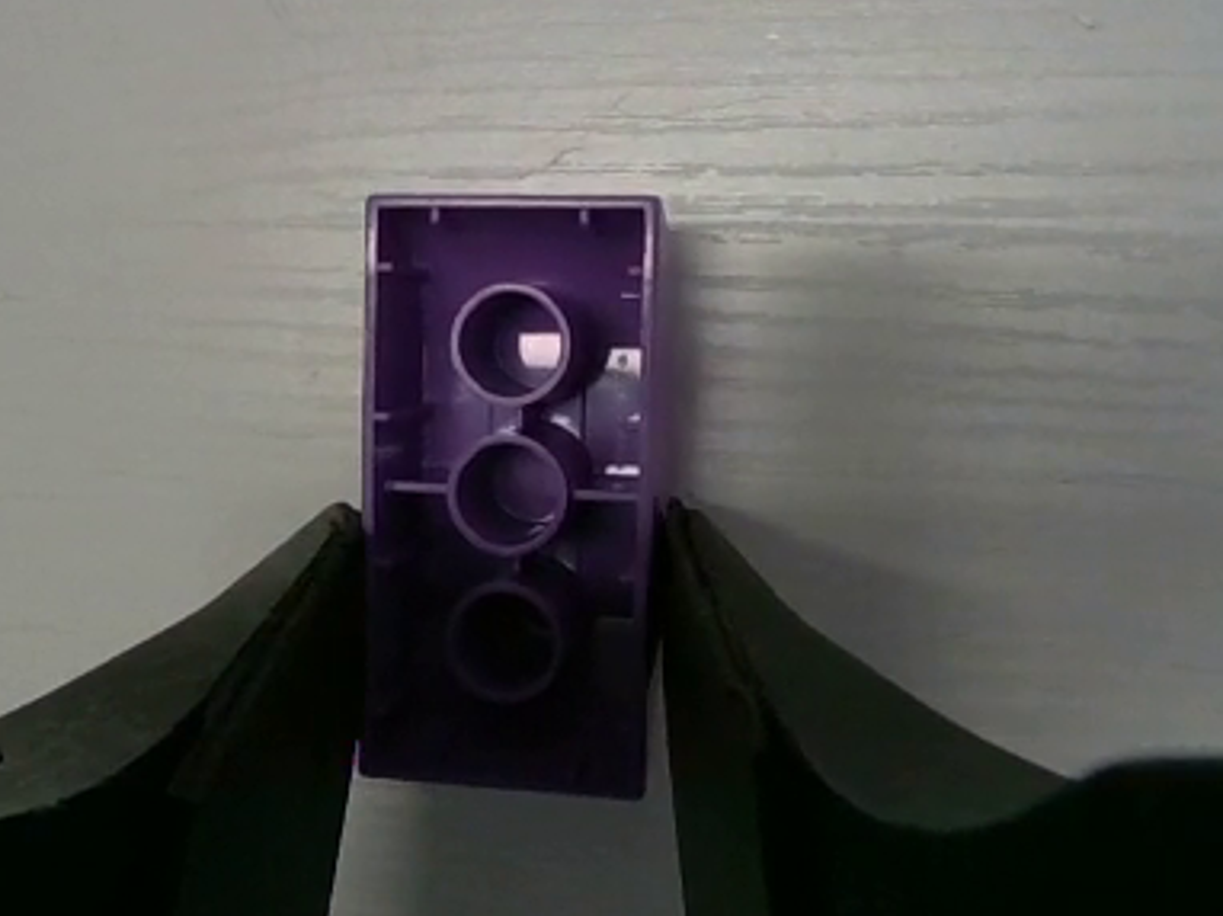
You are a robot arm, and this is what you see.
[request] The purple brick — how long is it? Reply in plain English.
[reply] Along its longest axis, the purple brick measures 6.3 cm.
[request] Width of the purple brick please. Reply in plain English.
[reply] Side to side, the width of the purple brick is about 3.1 cm.
